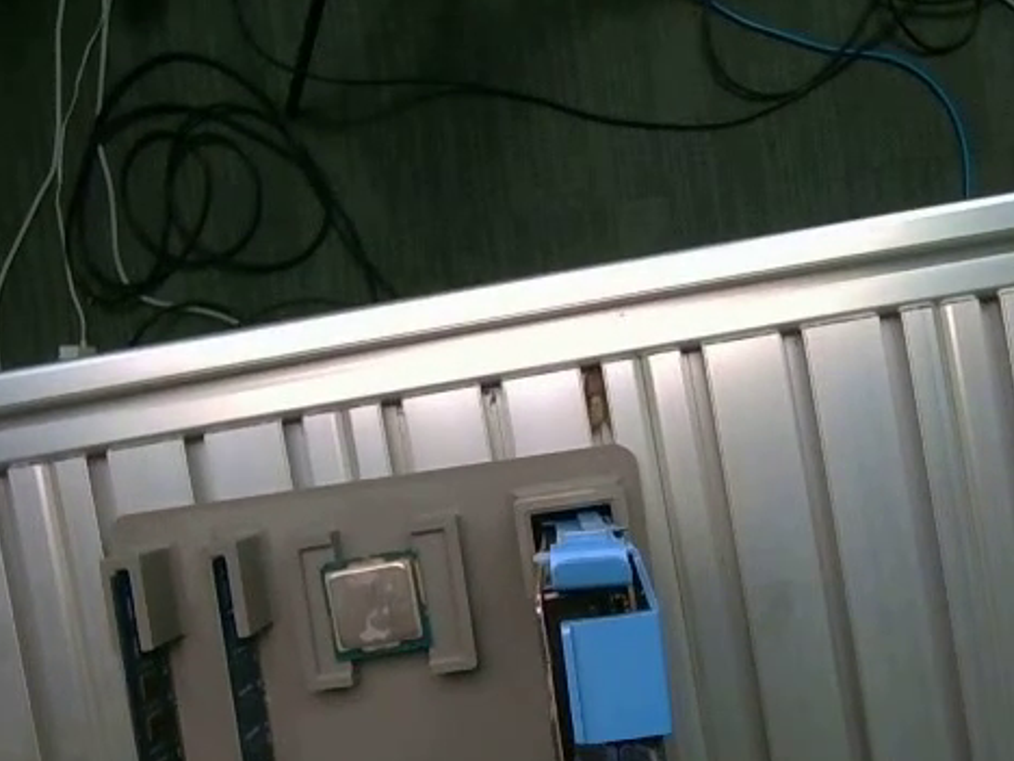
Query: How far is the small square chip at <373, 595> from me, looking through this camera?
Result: About 0.318 m
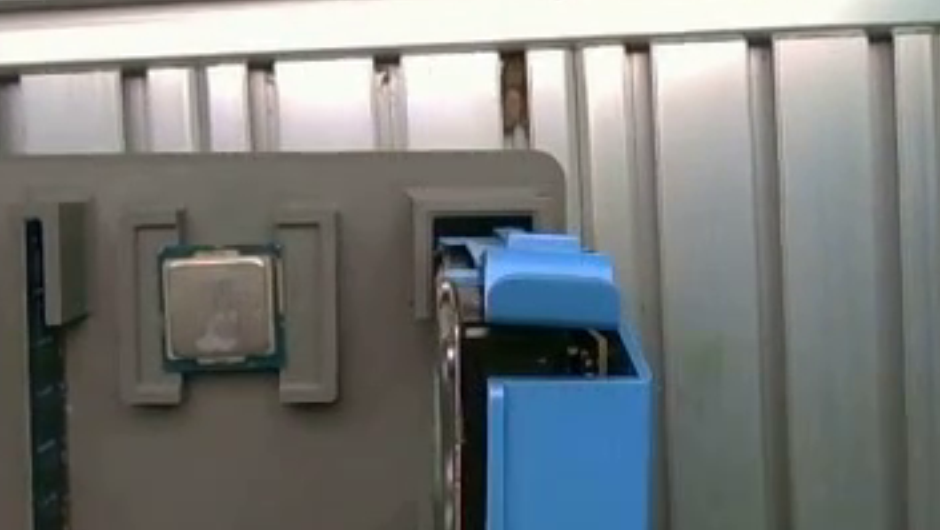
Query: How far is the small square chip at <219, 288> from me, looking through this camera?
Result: About 0.315 m
